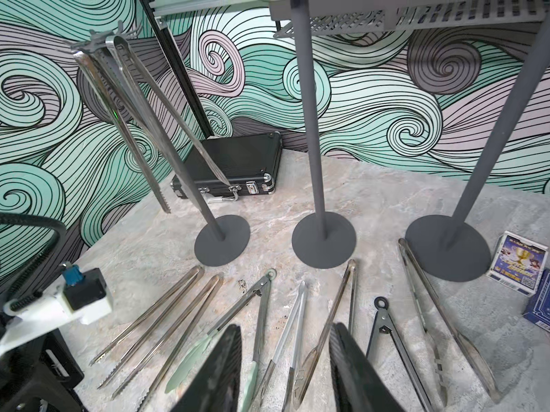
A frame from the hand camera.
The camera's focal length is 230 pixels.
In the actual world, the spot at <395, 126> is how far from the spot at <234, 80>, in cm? Approx. 49.4 cm.
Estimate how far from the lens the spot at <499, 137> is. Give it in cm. Approx. 27.6 cm.
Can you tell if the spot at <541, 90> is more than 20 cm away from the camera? Yes.
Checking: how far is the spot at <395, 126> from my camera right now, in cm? Approx. 56.6 cm.
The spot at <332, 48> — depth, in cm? Approx. 52.9 cm.
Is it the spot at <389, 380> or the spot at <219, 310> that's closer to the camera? The spot at <389, 380>.
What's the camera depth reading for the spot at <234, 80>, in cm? Approx. 73.3 cm.
